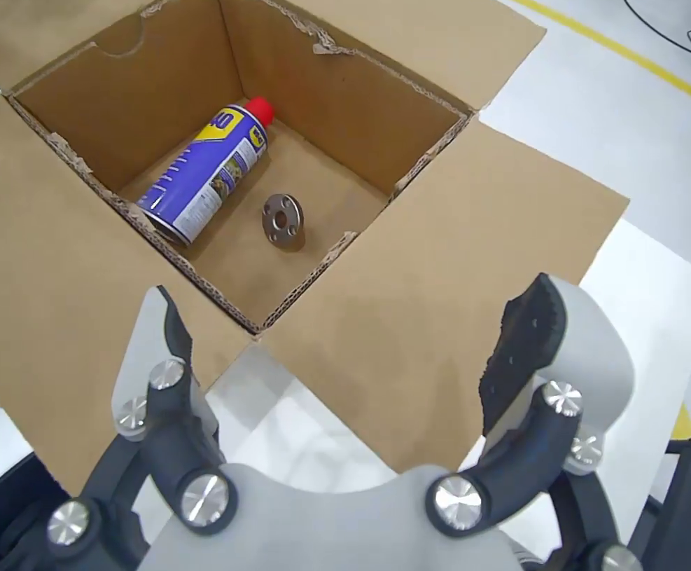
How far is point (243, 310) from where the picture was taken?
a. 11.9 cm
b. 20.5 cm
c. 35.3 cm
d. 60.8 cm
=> c. 35.3 cm
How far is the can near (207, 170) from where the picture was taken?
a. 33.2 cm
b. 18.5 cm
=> a. 33.2 cm
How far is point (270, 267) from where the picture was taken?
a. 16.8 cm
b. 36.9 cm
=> b. 36.9 cm
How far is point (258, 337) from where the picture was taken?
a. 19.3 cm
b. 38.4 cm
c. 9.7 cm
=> a. 19.3 cm
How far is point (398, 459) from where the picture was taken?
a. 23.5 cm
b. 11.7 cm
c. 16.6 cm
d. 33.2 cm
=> c. 16.6 cm
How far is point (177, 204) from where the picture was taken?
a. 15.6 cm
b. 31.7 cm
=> b. 31.7 cm
